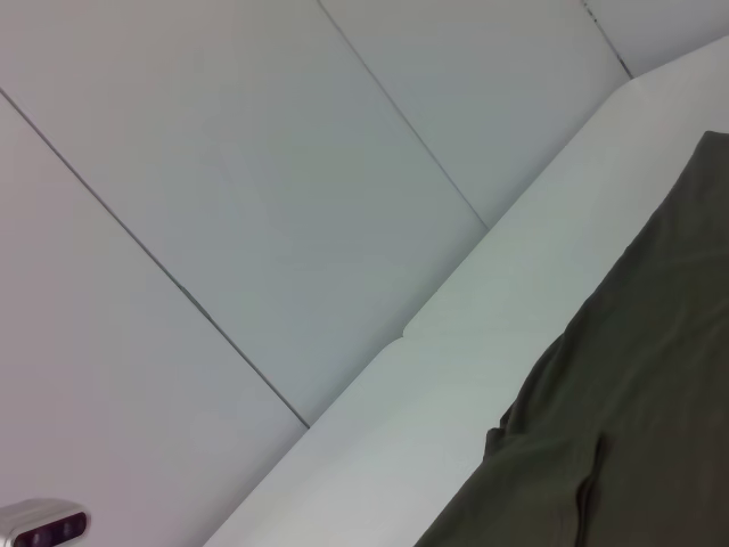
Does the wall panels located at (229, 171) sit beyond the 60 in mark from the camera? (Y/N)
N
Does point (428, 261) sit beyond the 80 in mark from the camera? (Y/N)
N
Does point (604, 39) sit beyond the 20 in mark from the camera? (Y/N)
Y
